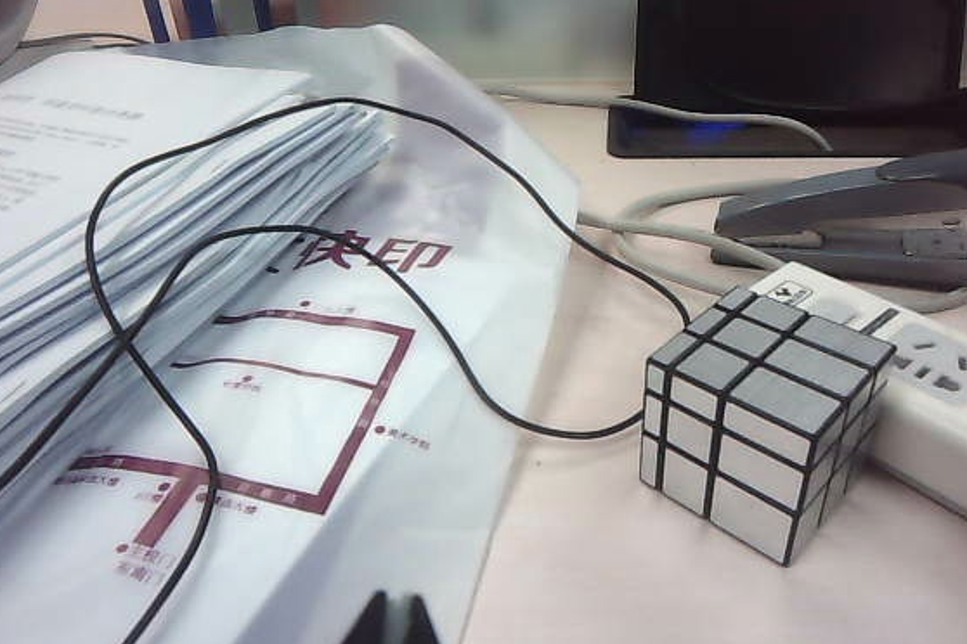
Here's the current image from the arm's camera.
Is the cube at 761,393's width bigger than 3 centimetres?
yes
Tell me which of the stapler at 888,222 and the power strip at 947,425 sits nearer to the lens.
the power strip
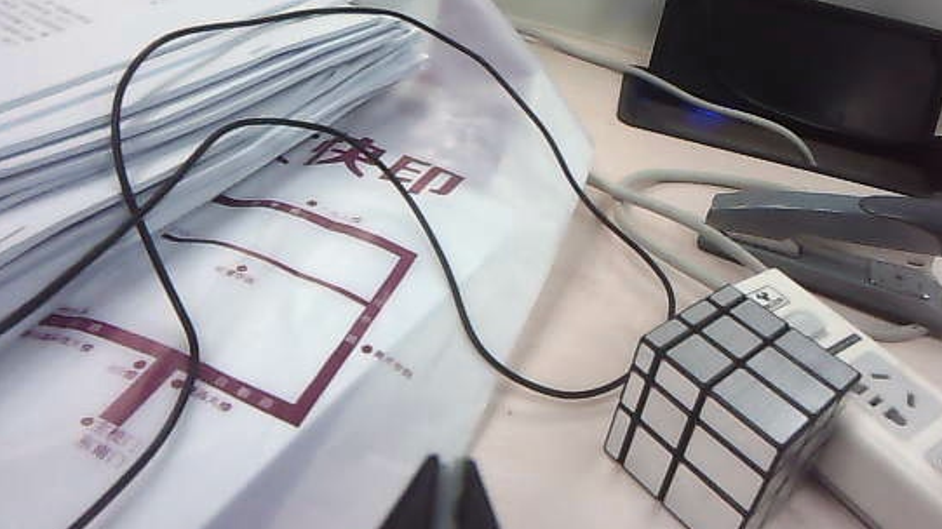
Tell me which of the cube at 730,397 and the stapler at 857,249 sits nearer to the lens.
the cube
